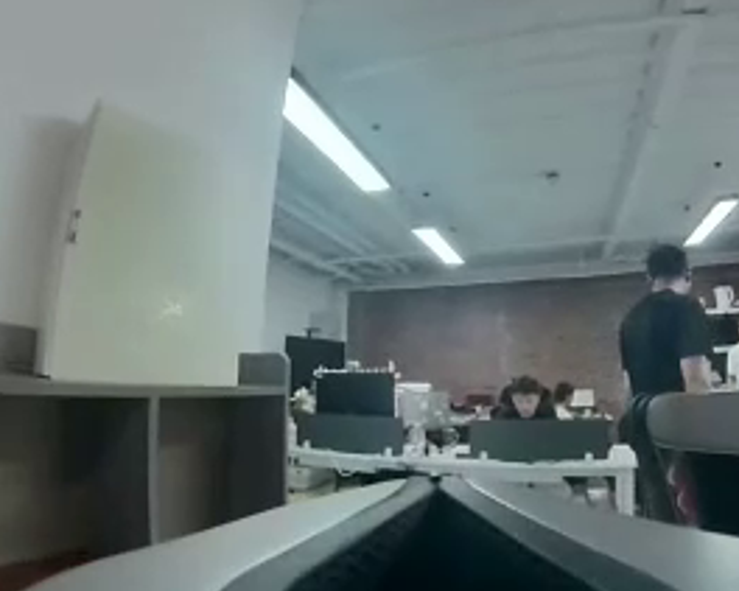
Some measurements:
(1) What's the camera depth reading for the spot at pixel column 550, row 253?
Solution: around 4.59 m
(2) Quick one: the spot at pixel column 163, row 37 or the spot at pixel column 614, row 141, which is farther out from the camera?
Solution: the spot at pixel column 614, row 141
(3) Which is the more faraway one, the spot at pixel column 454, row 289 or the spot at pixel column 362, row 46?
Solution: the spot at pixel column 454, row 289
(4) Relative to the spot at pixel column 667, row 116, how far back does the spot at pixel column 390, row 245 sit?
Solution: around 2.54 m
(5) dist the spot at pixel column 390, row 245 to the spot at pixel column 454, row 289?
Solution: around 0.99 m
(6) Give the 3D distance separating the spot at pixel column 163, row 37 and the spot at pixel column 550, row 253.
Solution: around 4.67 m
